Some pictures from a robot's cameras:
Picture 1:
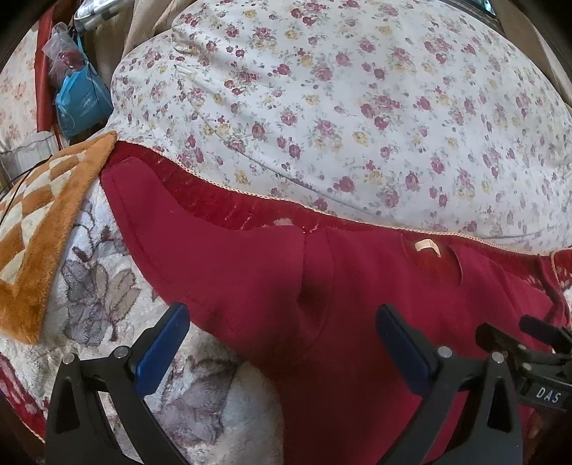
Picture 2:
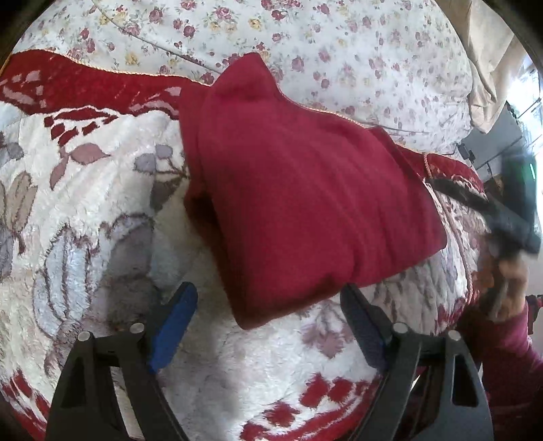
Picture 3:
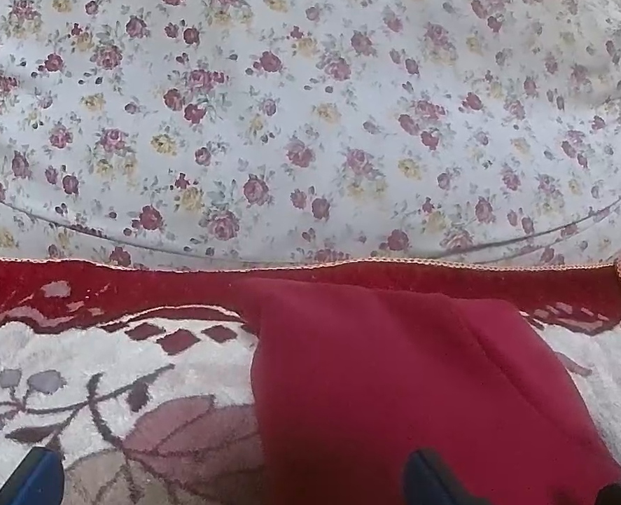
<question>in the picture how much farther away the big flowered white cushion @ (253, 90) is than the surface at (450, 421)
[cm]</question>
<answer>27.0 centimeters</answer>
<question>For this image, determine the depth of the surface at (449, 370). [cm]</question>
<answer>19.2 centimeters</answer>
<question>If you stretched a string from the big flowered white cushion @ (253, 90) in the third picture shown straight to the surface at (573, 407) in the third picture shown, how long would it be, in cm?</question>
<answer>40.2 centimeters</answer>
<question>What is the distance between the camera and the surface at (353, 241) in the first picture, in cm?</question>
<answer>25.6 centimeters</answer>
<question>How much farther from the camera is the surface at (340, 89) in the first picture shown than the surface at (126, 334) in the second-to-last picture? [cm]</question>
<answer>23.7 centimeters</answer>
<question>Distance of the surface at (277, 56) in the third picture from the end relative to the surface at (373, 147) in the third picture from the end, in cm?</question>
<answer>24.4 centimeters</answer>
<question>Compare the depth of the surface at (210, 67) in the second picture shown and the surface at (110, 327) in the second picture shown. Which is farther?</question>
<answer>The surface at (210, 67) in the second picture shown</answer>
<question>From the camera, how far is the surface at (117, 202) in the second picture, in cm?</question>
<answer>12.4 centimeters</answer>
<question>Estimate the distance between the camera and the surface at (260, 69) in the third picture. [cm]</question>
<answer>43.7 centimeters</answer>
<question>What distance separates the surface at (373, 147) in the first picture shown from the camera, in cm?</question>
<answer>30.3 centimeters</answer>
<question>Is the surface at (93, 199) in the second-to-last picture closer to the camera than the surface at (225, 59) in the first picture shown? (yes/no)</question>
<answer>Yes</answer>
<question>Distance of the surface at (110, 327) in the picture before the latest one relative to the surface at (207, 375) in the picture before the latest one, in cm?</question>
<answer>6.9 centimeters</answer>
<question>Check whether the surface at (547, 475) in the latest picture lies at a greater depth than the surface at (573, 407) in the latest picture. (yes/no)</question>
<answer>No</answer>
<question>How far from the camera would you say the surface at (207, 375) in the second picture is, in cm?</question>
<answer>10.7 centimeters</answer>
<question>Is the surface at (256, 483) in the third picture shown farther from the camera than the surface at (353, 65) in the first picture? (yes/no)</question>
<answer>No</answer>
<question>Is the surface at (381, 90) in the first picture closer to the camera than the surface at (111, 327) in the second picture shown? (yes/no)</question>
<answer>No</answer>
